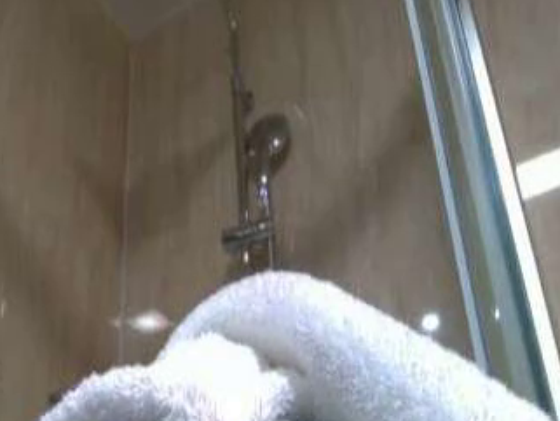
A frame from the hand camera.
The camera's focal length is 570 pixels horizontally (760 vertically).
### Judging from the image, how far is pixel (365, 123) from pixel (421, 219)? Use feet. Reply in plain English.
distance from pixel (365, 123) to pixel (421, 219) is roughly 0.7 feet

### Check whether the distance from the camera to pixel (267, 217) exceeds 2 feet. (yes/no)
Yes.

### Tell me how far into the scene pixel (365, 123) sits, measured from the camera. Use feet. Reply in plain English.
Pixel (365, 123) lies at roughly 4.0 feet from the camera.

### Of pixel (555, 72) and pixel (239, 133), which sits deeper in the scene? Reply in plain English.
Seen from the camera, of pixel (555, 72) and pixel (239, 133) the further one is pixel (239, 133).

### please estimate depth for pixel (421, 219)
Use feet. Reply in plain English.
Measured from the camera, pixel (421, 219) is 3.6 feet away.

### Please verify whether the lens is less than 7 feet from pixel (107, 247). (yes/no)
Yes.

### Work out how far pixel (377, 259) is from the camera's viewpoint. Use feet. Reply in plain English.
In camera coordinates, pixel (377, 259) has a depth of 3.7 feet.

